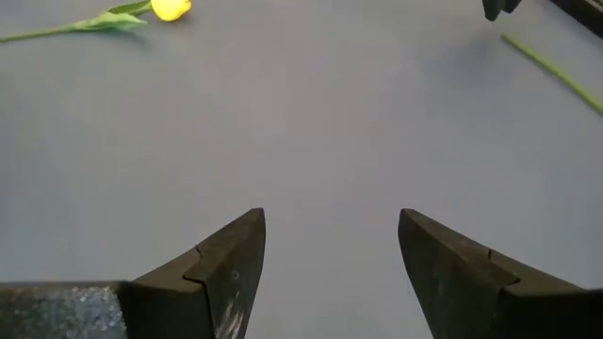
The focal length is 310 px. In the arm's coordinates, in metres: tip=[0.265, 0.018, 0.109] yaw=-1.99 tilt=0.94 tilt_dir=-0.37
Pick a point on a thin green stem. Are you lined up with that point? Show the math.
Thin green stem: pixel (580, 90)
Where the gripper would land if lowered vertically: (332, 290)
Error right in the image ≈ 0.246 m
Error up in the image ≈ 0.178 m
Image right, in the arm's axes = (cos(yaw), sin(yaw)) = (cos(-1.99), sin(-1.99)) = (-0.407, -0.913)
Image up, in the arm's axes = (-sin(yaw), cos(yaw)) = (0.913, -0.407)
Move = error right × image right + error up × image up = 0.246 × (-0.407, -0.913) + 0.178 × (0.913, -0.407) = (0.062, -0.297) m
New position = tip + move = (0.265, 0.018) + (0.062, -0.297) = (0.327, -0.279) m
Distance to move = √(0.062² + (-0.297)²) = 0.303 m
Lined up (within 0.02 m)? 0.303 ≥ 0.02, so no
